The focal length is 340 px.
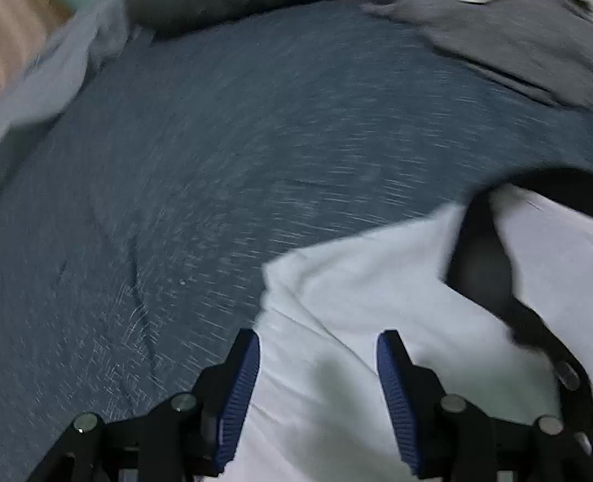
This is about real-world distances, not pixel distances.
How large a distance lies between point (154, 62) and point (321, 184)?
0.534 meters

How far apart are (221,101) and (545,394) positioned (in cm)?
41.2

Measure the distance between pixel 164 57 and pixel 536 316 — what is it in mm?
690

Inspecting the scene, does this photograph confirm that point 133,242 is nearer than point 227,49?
Yes

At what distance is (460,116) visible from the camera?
242 millimetres

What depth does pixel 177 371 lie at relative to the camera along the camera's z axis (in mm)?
213

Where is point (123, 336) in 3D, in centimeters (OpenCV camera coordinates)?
(-14.5, 7.8, 24.7)

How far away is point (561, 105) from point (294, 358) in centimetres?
30.7

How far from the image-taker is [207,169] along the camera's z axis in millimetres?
310

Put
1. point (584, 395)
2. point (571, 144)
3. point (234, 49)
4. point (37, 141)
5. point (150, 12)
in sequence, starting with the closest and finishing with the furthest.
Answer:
point (584, 395) → point (571, 144) → point (234, 49) → point (150, 12) → point (37, 141)

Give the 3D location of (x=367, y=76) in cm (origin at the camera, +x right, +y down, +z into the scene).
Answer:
(6.9, -16.5, 30.3)

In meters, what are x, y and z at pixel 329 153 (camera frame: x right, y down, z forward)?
(0.026, -0.071, 0.264)

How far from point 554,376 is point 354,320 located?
0.120 m

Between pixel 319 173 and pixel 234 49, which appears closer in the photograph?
pixel 319 173

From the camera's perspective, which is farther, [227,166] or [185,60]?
[185,60]

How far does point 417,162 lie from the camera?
0.760 ft

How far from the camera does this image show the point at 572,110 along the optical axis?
0.211 m

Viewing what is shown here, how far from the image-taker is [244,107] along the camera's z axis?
34.4 centimetres

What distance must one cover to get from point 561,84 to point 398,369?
0.992ft

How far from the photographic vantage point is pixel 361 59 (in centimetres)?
32.3

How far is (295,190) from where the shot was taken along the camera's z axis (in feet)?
0.837

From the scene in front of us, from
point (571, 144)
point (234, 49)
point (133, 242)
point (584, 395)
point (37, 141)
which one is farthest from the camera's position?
point (37, 141)

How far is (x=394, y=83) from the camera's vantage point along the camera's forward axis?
0.286m
